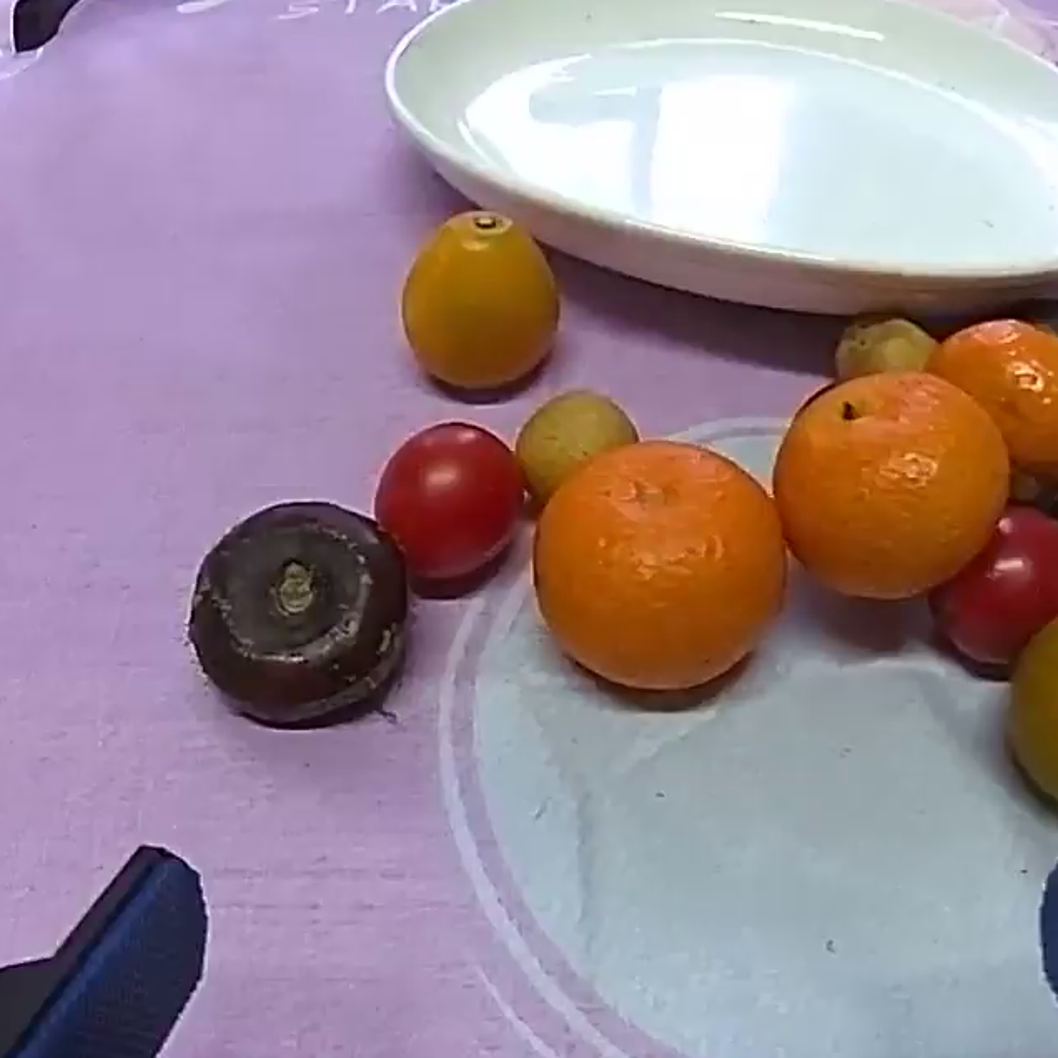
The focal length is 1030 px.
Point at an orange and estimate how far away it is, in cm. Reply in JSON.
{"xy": [657, 549], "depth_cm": 17.0}
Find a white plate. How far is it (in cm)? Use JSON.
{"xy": [751, 135], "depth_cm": 33.2}
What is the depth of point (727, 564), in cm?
17.1
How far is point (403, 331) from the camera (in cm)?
25.7
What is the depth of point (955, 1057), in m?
0.14
